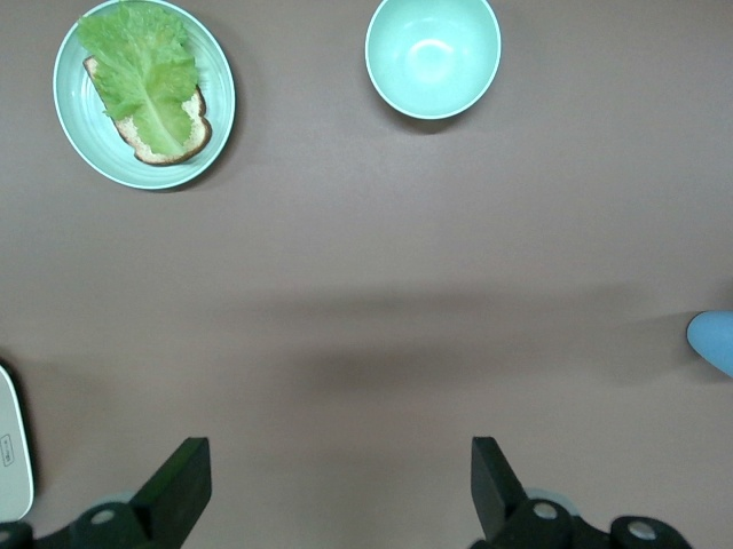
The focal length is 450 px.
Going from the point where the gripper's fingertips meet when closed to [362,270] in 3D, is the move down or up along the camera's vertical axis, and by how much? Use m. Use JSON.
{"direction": "up", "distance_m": 0.073}

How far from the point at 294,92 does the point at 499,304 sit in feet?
1.13

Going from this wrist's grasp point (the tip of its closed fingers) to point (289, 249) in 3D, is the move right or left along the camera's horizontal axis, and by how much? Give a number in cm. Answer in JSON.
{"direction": "left", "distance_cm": 8.6}

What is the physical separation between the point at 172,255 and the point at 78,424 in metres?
0.27

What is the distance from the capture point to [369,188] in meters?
0.52

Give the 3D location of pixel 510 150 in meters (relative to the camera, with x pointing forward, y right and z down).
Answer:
(0.503, 0.159, -0.147)

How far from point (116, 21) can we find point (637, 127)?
1.897ft

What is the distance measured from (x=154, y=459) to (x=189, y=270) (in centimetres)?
26.2

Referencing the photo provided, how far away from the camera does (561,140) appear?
50.0 centimetres

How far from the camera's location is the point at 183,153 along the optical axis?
1.592 ft

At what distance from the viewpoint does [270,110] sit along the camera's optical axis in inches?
19.78

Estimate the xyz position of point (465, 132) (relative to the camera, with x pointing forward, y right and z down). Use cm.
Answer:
(50.1, 10.8, -16.7)

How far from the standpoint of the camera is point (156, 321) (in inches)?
21.63

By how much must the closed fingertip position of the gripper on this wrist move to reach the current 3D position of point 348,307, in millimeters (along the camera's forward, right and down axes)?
(376, -16, -29)

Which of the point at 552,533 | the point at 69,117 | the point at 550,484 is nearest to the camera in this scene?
the point at 552,533

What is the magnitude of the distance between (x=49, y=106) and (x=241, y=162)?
23.0 cm

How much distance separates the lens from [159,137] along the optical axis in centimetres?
47.4

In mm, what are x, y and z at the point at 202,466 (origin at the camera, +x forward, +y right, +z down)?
(144, -55, 61)

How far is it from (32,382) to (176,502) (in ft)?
1.93

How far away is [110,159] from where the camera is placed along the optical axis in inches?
19.82

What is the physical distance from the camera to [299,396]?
56.2 centimetres

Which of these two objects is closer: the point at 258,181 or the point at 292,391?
the point at 258,181

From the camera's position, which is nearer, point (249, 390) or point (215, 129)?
point (215, 129)

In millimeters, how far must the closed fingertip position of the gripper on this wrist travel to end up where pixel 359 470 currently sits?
454

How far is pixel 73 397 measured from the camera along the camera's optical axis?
570mm

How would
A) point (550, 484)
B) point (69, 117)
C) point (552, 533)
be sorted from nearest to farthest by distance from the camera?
point (552, 533) < point (69, 117) < point (550, 484)
